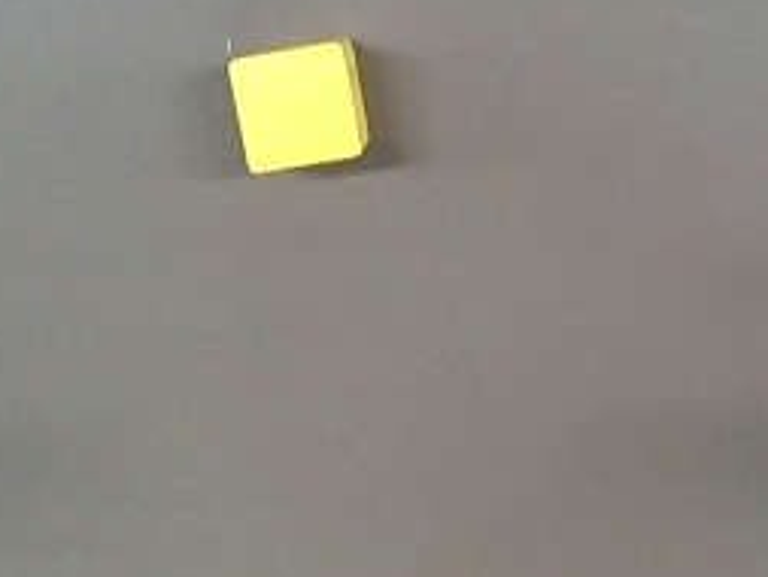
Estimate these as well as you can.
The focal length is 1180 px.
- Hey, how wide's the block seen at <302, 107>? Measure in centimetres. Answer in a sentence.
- The width of the block seen at <302, 107> is 5.4 cm.
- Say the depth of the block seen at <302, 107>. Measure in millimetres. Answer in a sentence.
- The block seen at <302, 107> has a depth from the camera of 489 mm.
